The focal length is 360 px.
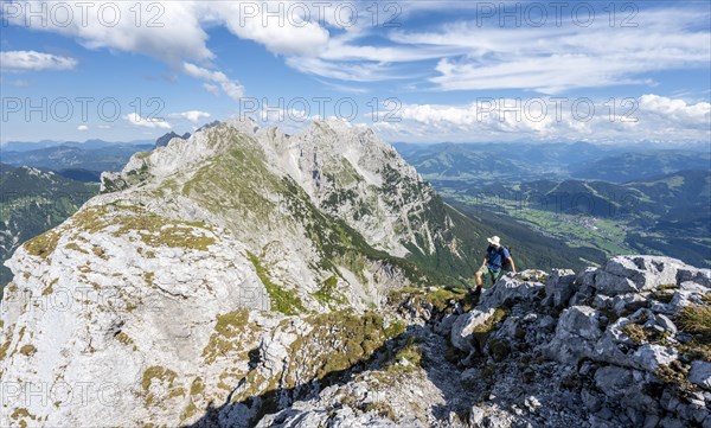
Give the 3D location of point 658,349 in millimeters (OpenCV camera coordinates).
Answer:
(13738, 6130, 16547)

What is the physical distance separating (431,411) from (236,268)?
45.0m

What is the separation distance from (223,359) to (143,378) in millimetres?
10028

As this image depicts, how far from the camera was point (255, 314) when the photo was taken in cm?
5681

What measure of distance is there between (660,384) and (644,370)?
2.76 feet

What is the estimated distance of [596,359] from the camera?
1902cm

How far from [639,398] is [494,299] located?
1293 cm

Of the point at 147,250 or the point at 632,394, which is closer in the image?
the point at 632,394

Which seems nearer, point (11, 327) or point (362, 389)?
point (362, 389)

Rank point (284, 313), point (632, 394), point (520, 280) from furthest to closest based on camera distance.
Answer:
point (284, 313) > point (520, 280) > point (632, 394)

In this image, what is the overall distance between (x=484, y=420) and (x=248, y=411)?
31675 millimetres

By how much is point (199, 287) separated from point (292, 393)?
24545 mm

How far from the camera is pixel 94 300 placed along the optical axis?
159ft

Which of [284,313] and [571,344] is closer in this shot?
[571,344]

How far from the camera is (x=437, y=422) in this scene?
63.5 ft

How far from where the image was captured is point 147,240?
181ft

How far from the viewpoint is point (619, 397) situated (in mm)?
17328

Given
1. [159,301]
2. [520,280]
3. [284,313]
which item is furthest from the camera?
[284,313]

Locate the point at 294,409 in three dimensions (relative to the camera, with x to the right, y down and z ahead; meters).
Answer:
(-3.63, 11.64, 21.70)

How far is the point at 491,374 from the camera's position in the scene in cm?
2355

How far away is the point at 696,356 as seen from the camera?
1552 cm

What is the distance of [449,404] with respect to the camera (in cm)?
2164

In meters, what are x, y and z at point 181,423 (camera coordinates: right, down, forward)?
(-21.71, 26.22, 45.59)
